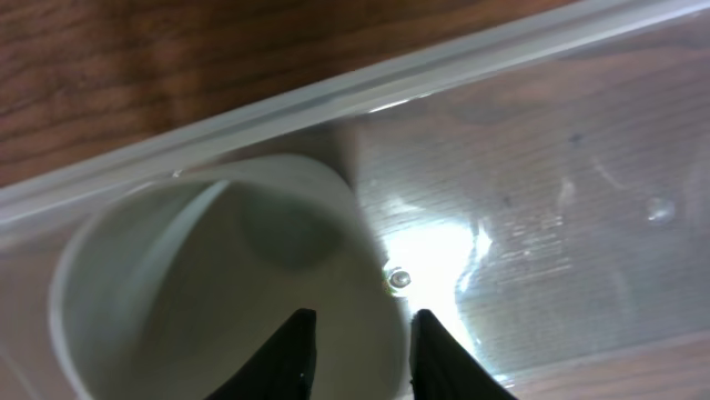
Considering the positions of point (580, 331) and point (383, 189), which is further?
point (580, 331)

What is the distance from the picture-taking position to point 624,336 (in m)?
0.182

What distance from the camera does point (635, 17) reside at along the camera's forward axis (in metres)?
0.133

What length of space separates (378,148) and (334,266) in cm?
5.7

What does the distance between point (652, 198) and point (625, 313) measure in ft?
0.200

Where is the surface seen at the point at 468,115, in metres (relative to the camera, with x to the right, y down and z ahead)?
(0.045, -0.035, 0.145)

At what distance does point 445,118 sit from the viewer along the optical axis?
14.6 centimetres

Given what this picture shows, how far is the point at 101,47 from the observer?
0.452ft

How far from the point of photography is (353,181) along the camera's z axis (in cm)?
15.5

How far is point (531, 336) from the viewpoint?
0.182m

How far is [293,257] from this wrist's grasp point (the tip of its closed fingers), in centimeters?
7.5

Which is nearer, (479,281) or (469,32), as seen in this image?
(469,32)

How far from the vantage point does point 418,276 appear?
0.170m

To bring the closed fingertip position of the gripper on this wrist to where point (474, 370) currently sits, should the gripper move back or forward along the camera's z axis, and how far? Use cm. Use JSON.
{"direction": "back", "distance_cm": 3.2}

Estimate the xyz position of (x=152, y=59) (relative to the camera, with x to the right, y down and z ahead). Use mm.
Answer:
(-80, -55, 139)

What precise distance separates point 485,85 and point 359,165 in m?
0.059

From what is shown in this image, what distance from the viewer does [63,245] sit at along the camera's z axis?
0.548ft

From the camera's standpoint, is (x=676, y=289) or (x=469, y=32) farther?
(x=676, y=289)

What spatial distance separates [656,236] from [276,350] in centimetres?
17.9

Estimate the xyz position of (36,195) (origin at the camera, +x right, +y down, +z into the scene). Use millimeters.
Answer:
(-143, -3, 158)

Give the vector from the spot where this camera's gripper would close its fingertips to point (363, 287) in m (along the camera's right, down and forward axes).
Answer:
(0.004, 0.005, 0.069)

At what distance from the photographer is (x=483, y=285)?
0.564 ft

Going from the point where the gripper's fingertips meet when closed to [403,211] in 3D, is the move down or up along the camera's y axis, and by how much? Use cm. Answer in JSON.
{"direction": "up", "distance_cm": 2.9}

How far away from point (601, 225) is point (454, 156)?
0.250 ft

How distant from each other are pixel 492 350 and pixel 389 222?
9.0cm
